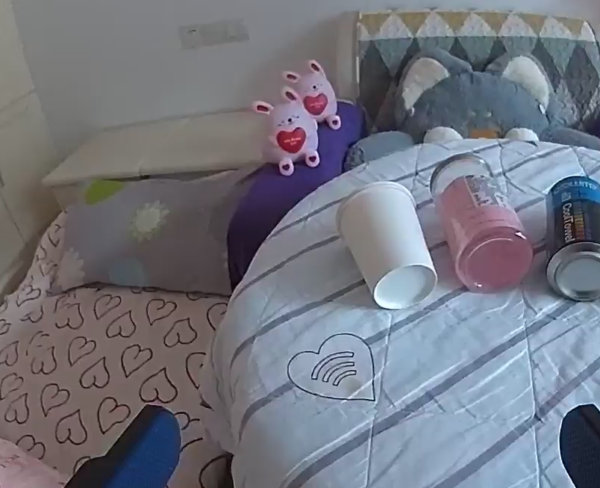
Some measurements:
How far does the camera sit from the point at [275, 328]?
About 36.5 centimetres.

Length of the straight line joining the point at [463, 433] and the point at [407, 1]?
They're about 124.1 centimetres apart.

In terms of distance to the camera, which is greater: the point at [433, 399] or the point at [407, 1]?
The point at [407, 1], I'd say.

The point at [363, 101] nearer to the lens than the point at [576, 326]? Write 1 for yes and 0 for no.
0

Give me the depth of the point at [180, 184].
Close to 122.0 centimetres.

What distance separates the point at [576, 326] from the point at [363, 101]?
Approximately 95.9 centimetres.

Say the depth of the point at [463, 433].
The point at [463, 433] sits about 25.9 centimetres away.

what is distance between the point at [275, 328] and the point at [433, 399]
14.0 centimetres or so.

